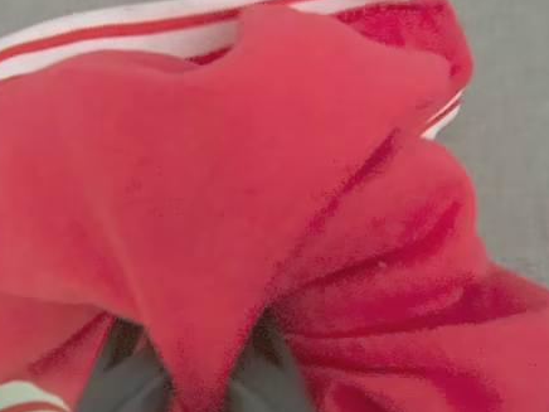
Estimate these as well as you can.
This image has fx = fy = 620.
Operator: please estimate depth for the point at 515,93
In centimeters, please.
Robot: 27.1
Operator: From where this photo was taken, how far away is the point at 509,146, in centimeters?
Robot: 26.5
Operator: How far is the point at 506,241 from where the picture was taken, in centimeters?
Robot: 25.5
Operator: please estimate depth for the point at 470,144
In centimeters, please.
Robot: 26.6
